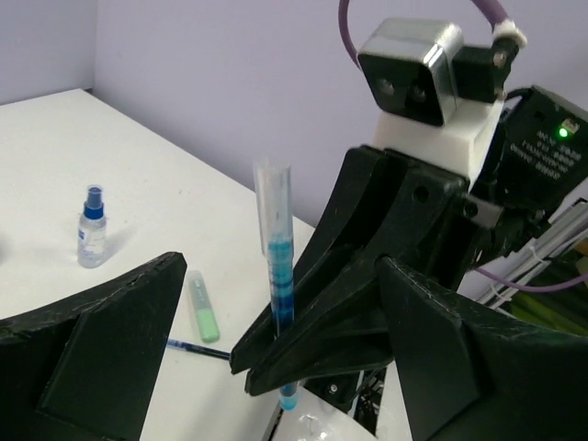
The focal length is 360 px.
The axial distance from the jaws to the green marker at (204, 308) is 0.15 m.
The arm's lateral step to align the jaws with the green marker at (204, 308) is 0.12 m to the left.
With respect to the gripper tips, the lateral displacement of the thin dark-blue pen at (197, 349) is 0.12 m to the left.
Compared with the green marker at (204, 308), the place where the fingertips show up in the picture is higher.
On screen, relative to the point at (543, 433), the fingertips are higher.
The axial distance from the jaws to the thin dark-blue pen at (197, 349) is 0.09 m.
